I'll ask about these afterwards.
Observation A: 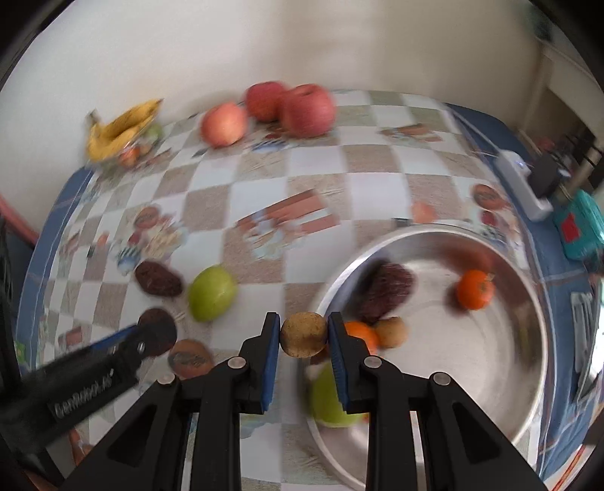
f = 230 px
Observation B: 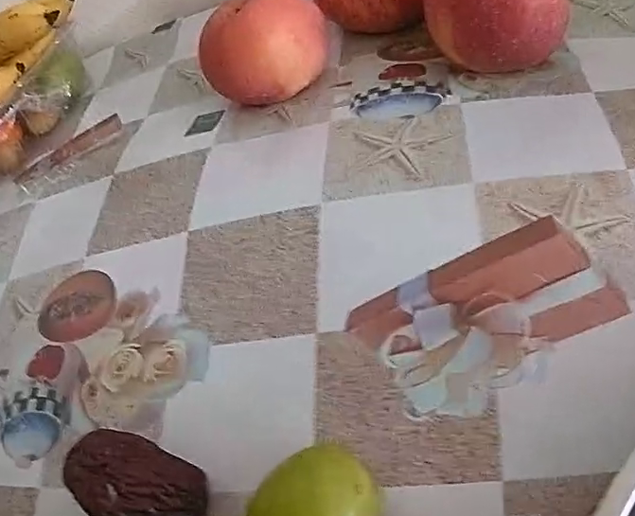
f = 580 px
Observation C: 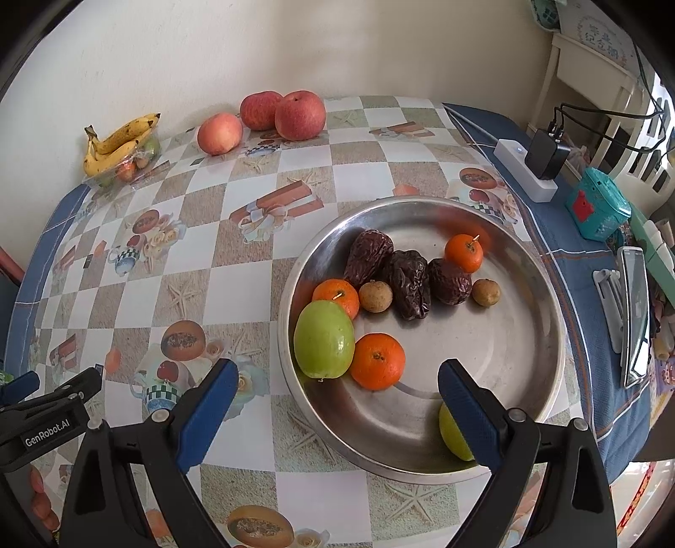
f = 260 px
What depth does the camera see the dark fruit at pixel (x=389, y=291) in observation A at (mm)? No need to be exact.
Looking through the camera, the dark fruit at pixel (x=389, y=291) in observation A is about 163 millimetres away.

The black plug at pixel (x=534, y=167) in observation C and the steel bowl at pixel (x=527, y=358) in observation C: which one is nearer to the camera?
For the black plug at pixel (x=534, y=167) in observation C versus the steel bowl at pixel (x=527, y=358) in observation C, closer to the camera is the steel bowl.

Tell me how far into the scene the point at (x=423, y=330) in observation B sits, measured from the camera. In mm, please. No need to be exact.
From the lens, the point at (x=423, y=330) in observation B is about 206 millimetres away.

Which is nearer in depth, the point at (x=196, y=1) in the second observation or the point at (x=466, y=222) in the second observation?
The nearer to the camera, of the point at (x=196, y=1) in the second observation and the point at (x=466, y=222) in the second observation, is the point at (x=466, y=222) in the second observation.

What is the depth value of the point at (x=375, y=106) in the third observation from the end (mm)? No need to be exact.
The point at (x=375, y=106) in the third observation from the end sits 309 millimetres from the camera.

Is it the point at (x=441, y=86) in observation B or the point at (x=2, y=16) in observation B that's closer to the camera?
Of the point at (x=441, y=86) in observation B and the point at (x=2, y=16) in observation B, the lower depth value goes to the point at (x=441, y=86) in observation B.

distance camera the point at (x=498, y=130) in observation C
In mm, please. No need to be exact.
The point at (x=498, y=130) in observation C has a depth from the camera of 346 millimetres.

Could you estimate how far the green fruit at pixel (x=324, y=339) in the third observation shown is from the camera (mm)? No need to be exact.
From the look of it, the green fruit at pixel (x=324, y=339) in the third observation shown is 147 millimetres from the camera.

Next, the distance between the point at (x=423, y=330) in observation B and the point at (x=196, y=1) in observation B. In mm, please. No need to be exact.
The segment joining the point at (x=423, y=330) in observation B and the point at (x=196, y=1) in observation B has a length of 357 millimetres.

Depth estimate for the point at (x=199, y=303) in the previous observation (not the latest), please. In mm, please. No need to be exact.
The range from the camera to the point at (x=199, y=303) in the previous observation (not the latest) is 249 millimetres.

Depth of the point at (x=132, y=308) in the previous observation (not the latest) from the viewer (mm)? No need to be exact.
In camera coordinates, the point at (x=132, y=308) in the previous observation (not the latest) has a depth of 262 millimetres.

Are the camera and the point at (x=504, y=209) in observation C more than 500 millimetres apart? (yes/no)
No

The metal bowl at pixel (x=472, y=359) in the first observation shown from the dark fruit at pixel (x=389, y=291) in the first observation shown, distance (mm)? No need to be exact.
Taking depth into account, the metal bowl at pixel (x=472, y=359) in the first observation shown and the dark fruit at pixel (x=389, y=291) in the first observation shown are 108 millimetres apart.

